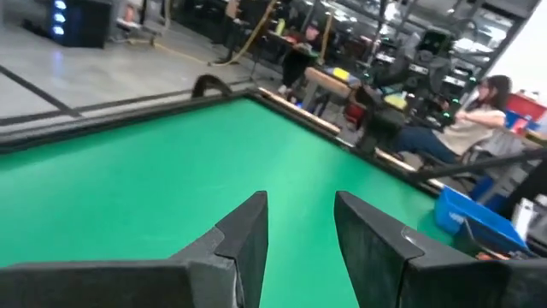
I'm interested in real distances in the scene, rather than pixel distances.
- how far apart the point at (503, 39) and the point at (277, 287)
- 3788mm
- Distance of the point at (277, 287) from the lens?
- 285mm
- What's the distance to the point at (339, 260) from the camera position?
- 359mm
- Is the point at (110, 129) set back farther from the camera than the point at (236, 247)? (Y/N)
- Y
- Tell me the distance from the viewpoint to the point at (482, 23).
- 2940mm
